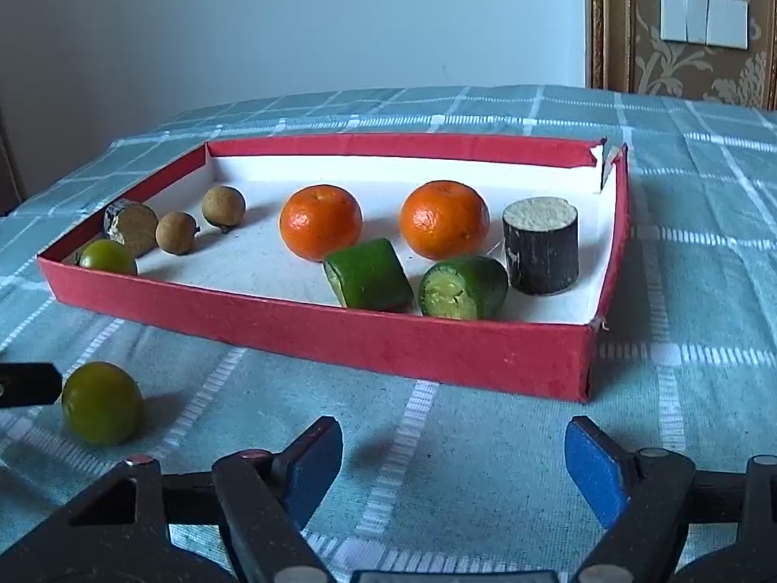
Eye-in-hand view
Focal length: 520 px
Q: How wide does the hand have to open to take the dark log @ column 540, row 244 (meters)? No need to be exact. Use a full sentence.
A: Measured across, the dark log @ column 540, row 244 comes to 0.03 meters.
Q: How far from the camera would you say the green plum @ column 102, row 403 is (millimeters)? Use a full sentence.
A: The green plum @ column 102, row 403 has a depth from the camera of 158 millimeters.
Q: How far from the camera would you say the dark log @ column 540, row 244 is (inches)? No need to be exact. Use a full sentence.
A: The dark log @ column 540, row 244 sits 9 inches from the camera.
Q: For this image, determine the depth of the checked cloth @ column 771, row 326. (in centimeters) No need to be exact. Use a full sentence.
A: Along the camera's viewing axis, the checked cloth @ column 771, row 326 is 21 centimeters out.
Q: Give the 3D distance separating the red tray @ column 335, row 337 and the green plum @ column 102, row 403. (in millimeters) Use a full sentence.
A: The red tray @ column 335, row 337 and the green plum @ column 102, row 403 sit about 95 millimeters from each other.
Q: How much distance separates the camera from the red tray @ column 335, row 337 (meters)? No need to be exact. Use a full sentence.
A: The distance between the lens and the red tray @ column 335, row 337 is 0.19 meters.
